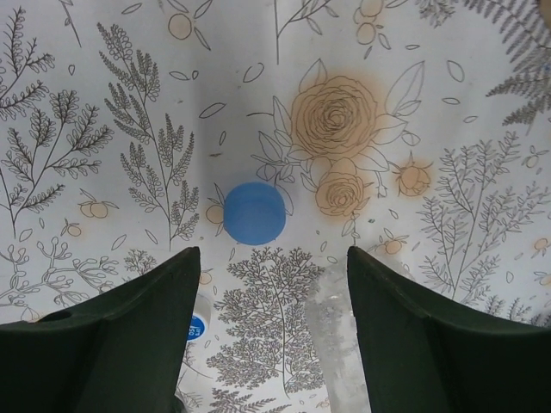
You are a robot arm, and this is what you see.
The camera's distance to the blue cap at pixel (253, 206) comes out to 7 inches.
